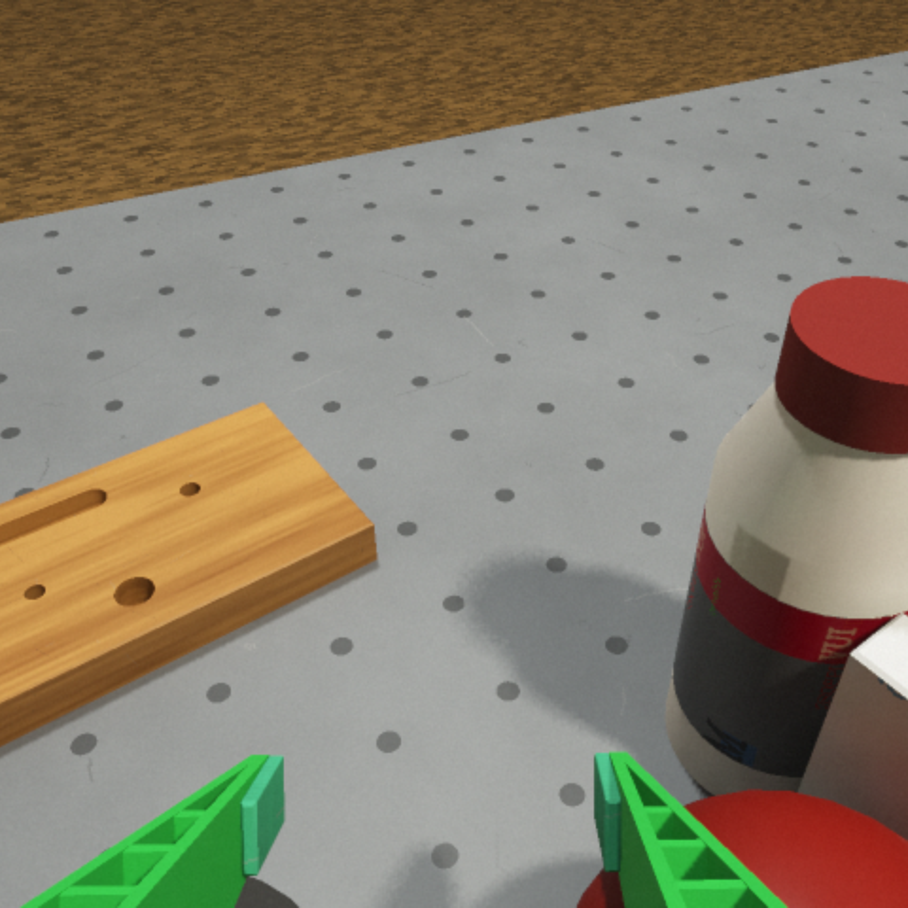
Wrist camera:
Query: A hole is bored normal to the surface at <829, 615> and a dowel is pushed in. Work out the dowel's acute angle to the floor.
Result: 2 degrees
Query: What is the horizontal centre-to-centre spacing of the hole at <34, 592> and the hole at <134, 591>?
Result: 2.2 cm
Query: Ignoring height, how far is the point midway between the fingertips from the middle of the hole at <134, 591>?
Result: 10.6 cm
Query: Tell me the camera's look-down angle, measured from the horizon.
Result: 41 degrees
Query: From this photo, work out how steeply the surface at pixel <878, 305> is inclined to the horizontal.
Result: 0 degrees
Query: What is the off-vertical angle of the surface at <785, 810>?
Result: 53 degrees
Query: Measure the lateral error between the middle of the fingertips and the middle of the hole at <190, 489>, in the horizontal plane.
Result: 13.1 cm
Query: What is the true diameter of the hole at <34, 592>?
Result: 0.5 cm
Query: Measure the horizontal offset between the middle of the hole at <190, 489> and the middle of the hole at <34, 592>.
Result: 4.4 cm
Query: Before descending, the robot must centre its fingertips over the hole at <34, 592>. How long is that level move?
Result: 12.3 cm
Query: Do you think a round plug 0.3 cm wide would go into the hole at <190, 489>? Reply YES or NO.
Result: YES
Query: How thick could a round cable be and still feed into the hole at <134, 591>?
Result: 0.9 cm
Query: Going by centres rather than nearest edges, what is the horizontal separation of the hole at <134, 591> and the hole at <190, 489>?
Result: 3.5 cm
